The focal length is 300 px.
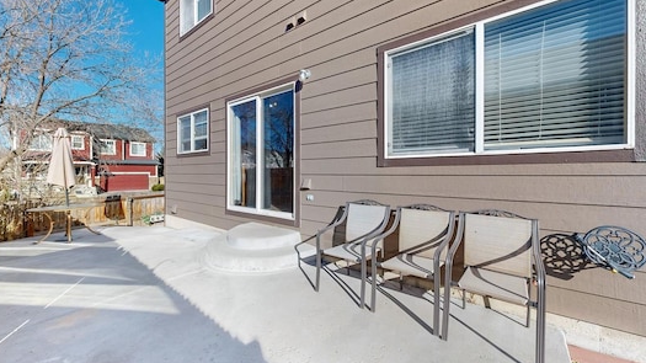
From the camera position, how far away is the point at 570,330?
236cm

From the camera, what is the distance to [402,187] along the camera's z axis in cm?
326

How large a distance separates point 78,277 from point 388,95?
14.1 ft

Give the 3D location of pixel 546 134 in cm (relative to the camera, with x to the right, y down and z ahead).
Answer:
(185, -39, 245)

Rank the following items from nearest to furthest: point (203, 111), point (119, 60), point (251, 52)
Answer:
point (251, 52), point (203, 111), point (119, 60)

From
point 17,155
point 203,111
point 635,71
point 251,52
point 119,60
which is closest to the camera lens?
point 635,71

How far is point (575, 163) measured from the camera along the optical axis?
7.50ft

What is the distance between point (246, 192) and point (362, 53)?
3173 millimetres

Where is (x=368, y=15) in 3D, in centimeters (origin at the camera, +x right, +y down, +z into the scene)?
(54, -200, 349)

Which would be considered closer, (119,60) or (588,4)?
(588,4)

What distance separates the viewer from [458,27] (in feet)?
9.24

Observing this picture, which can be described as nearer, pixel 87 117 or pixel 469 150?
pixel 469 150

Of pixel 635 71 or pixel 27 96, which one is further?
pixel 27 96

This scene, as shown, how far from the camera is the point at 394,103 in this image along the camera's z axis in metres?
3.35

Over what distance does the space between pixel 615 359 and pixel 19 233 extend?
9733 millimetres

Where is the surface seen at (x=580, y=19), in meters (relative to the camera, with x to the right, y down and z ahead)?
(2.00, -1.27, 2.28)

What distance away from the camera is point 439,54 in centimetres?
301

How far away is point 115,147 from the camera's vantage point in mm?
25356

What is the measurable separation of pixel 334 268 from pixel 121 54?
35.1ft

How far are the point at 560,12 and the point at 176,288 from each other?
14.4ft

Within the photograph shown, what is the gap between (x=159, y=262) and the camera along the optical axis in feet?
13.4

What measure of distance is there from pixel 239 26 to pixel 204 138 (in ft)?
7.85

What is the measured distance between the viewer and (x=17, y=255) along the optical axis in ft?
15.4
